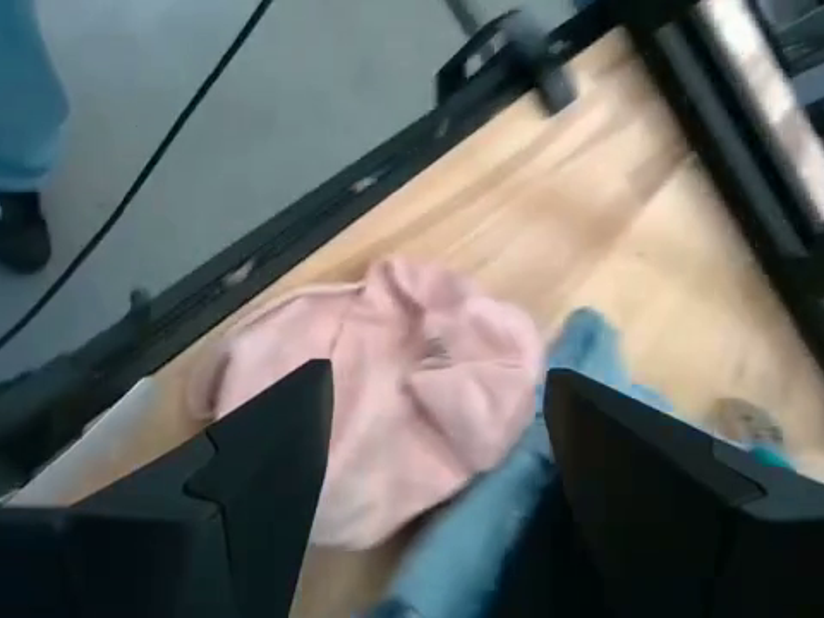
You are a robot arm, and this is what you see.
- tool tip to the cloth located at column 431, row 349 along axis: 4 inches
